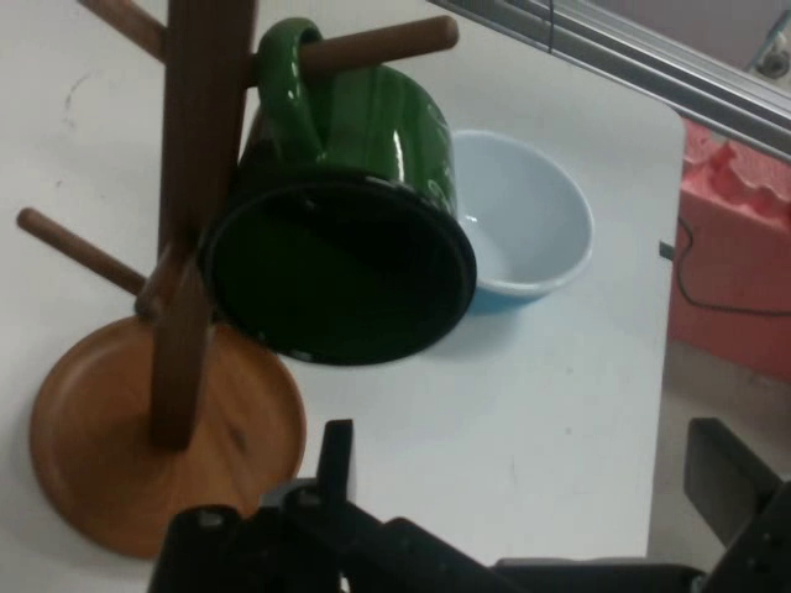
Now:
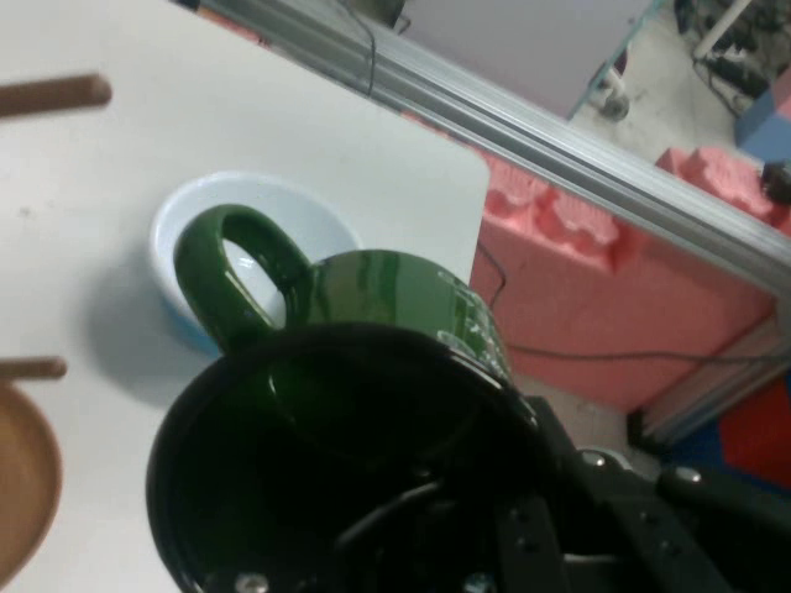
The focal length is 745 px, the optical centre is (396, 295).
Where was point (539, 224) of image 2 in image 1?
[714, 185]
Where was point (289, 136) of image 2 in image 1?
[489, 96]
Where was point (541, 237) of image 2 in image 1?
[718, 199]
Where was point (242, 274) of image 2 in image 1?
[462, 226]
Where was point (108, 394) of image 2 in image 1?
hidden
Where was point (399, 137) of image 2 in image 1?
[592, 93]
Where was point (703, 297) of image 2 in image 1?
out of view
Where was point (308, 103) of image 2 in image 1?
[503, 64]
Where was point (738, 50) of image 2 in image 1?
out of view
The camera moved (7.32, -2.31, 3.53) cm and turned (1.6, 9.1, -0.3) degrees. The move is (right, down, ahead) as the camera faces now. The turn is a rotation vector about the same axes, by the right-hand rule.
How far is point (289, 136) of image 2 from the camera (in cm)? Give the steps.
Same point in image 1: (489, 96)
Lens distortion: small
Without the rotation = (489, 96) rotated by (-1.6, -9.1, 0.3) degrees = (371, 120)
Disparity in x = 371 − 289 = 82 px
Pixels from centre = 371 − 396 = -25 px
Depth = (focal length × move right − pixels from centre × move ahead) / disparity = (745 × 7.32 − (-25) × 3.53) / 82 = (5453.4 − (-88.25)) / 82 = 5541.65 / 82 = 67.6 cm
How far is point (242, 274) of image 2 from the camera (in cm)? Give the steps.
Same point in image 1: (462, 226)
Lens distortion: small
Without the rotation = (462, 226) rotated by (-1.6, -9.1, 0.3) degrees = (344, 247)
Disparity in x = 344 − 242 = 102 px
Pixels from centre = 344 − 396 = -52 px
Depth = (focal length × move right − pixels from centre × move ahead) / disparity = (745 × 7.32 − (-52) × 3.53) / 102 = (5453.4 − (-183.56)) / 102 = 5636.96 / 102 = 55.3 cm
